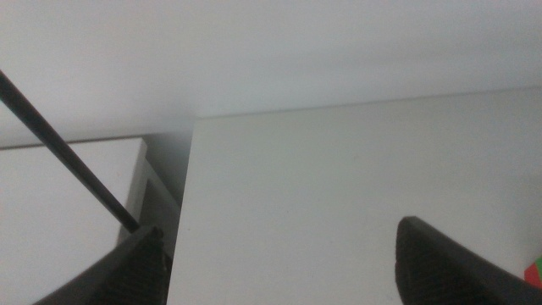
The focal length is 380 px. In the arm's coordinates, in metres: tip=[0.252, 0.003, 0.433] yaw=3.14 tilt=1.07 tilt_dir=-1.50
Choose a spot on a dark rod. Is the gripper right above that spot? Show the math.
Dark rod: at (63, 147)
Where the gripper would land: below the picture
Error right in the picture: about -0.252 m
Error up in the picture: about 0.222 m
Picture right, in the arm's axes = (cos(yaw), sin(yaw)) = (cos(3.14), sin(3.14)) = (-1.000, 0.002)
Picture up, in the arm's axes = (-sin(yaw), cos(yaw)) = (-0.002, -1.000)
Move = error right * picture right + error up * picture up = -0.252 * (-1.000, 0.002) + 0.222 * (-0.002, -1.000) = (0.252, -0.223) m
New position = tip + move = (0.252, 0.003) + (0.252, -0.223) = (0.504, -0.220) m
Length of the move = sqrt(0.252^2 + (-0.223)^2) = 0.337 m
Lined up (within 0.02 m)? 0.337 >= 0.02, so no
